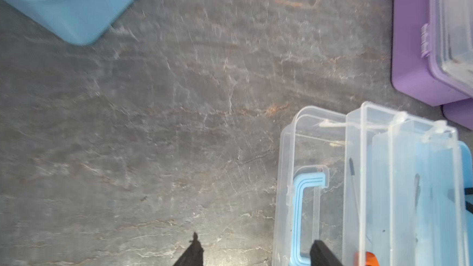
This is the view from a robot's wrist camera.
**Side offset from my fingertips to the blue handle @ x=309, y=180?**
3.4in right.

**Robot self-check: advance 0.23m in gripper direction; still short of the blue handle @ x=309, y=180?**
No.

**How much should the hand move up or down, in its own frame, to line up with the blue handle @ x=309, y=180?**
2.9in down.

